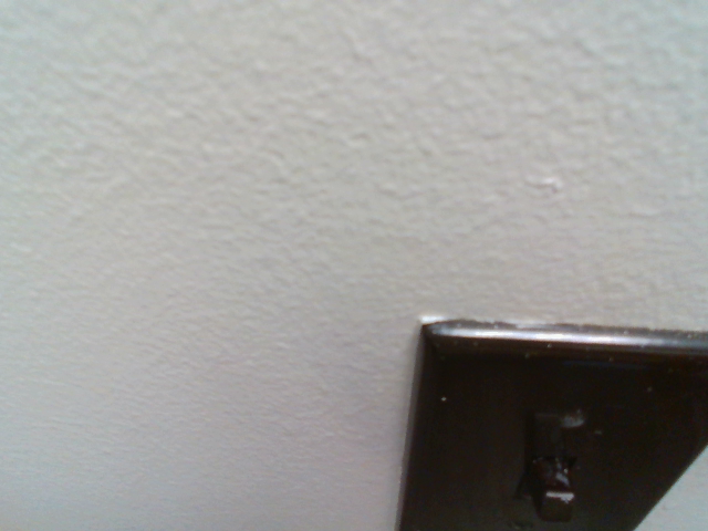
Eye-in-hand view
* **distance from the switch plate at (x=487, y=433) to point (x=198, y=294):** 0.07 meters
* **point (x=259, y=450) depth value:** 0.17 meters
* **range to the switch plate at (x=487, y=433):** 0.14 meters
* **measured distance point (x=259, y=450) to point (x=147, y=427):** 0.03 meters
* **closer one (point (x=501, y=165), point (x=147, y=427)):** point (x=501, y=165)
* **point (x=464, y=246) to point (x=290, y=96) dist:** 0.04 meters
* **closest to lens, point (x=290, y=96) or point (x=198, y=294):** point (x=290, y=96)
